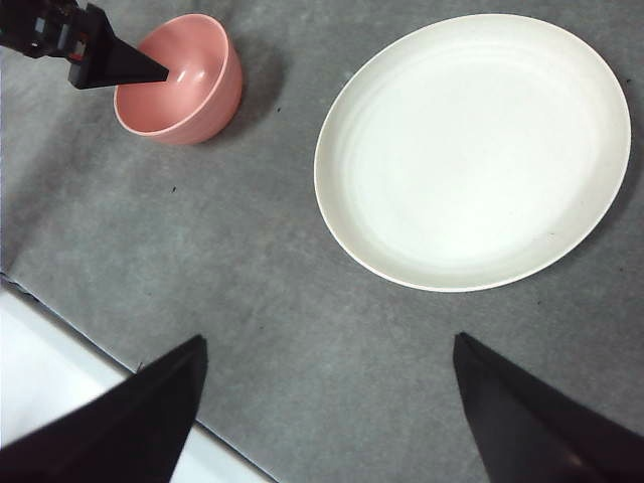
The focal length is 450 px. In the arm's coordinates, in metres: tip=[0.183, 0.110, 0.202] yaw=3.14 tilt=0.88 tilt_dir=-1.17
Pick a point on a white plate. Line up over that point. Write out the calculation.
White plate: at (473, 150)
Where the gripper would land: (458, 401)
Offset right in the picture: about 0.030 m
Offset up in the picture: about 0.165 m
Picture right, in the arm's axes = (cos(yaw), sin(yaw)) = (cos(3.14), sin(3.14)) = (-1.000, 0.002)
Picture up, in the arm's axes = (-sin(yaw), cos(yaw)) = (-0.002, -1.000)
Move = offset right * picture right + offset up * picture up = 0.030 * (-1.000, 0.002) + 0.165 * (-0.002, -1.000) = (-0.030, -0.165) m
Goal = tip + move = (0.183, 0.110) + (-0.030, -0.165) = (0.153, -0.055) m
Distance to move = sqrt((-0.030)^2 + (-0.165)^2) = 0.168 m
Lined up before moving (within 0.02 m)? 0.168 >= 0.02, so no
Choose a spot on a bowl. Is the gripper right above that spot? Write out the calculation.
Bowl: at (191, 55)
Where the gripper would land: (458, 401)
Offset right in the picture: about -0.220 m
Offset up in the picture: about 0.329 m
Picture right, in the arm's axes = (cos(yaw), sin(yaw)) = (cos(3.14), sin(3.14)) = (-1.000, 0.002)
Picture up, in the arm's axes = (-sin(yaw), cos(yaw)) = (-0.002, -1.000)
Move = offset right * picture right + offset up * picture up = -0.220 * (-1.000, 0.002) + 0.329 * (-0.002, -1.000) = (0.219, -0.329) m
Goal = tip + move = (0.183, 0.110) + (0.219, -0.329) = (0.402, -0.219) m
Distance to move = sqrt(0.219^2 + (-0.329)^2) = 0.395 m
Lined up (within 0.02 m)? 0.395 >= 0.02, so no
